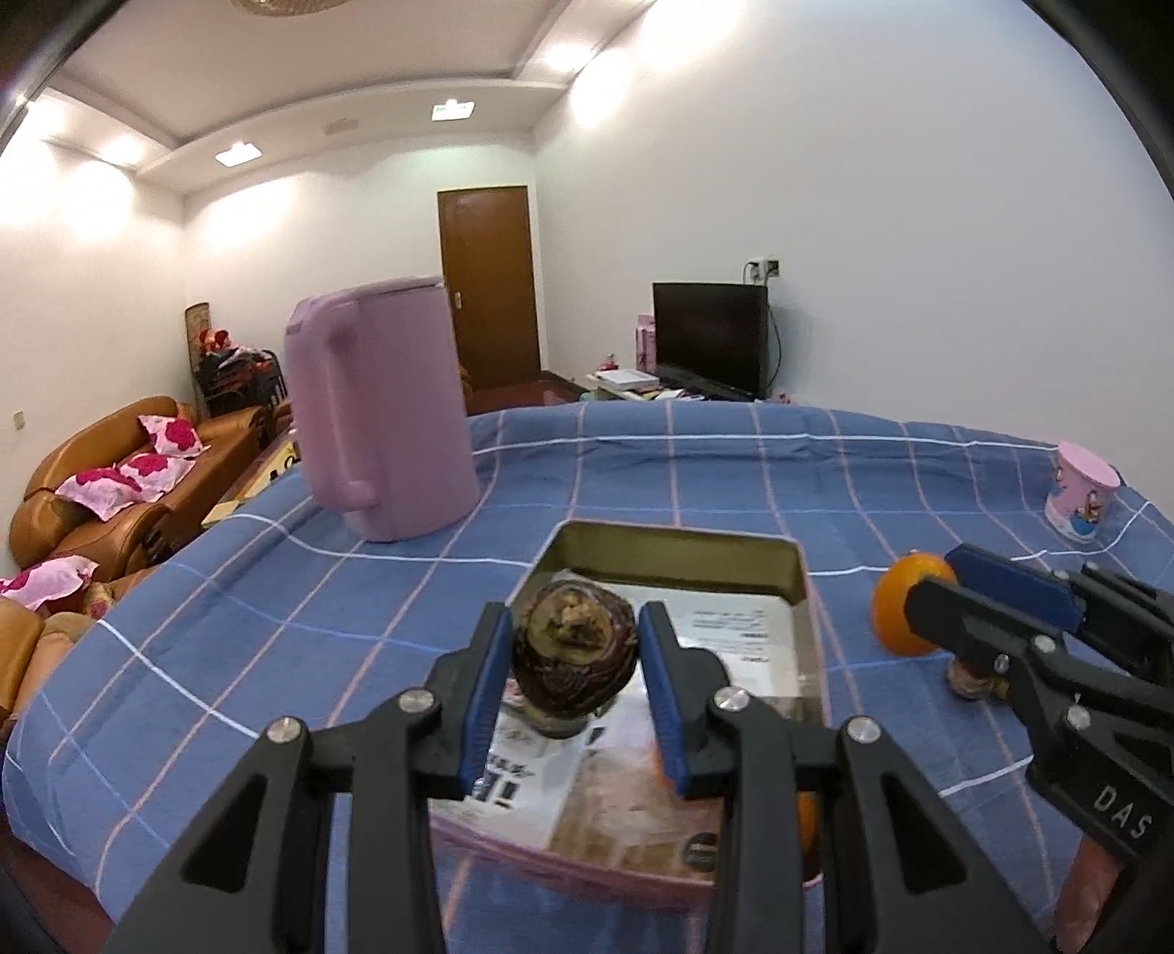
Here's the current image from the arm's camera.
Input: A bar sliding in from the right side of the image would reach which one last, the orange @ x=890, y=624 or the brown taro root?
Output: the brown taro root
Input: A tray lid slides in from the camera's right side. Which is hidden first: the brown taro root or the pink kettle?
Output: the brown taro root
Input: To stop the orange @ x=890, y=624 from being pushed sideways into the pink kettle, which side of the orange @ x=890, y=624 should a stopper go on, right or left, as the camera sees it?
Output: left
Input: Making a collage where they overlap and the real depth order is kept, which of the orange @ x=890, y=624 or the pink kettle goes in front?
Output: the orange
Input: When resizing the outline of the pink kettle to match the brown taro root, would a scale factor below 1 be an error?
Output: no
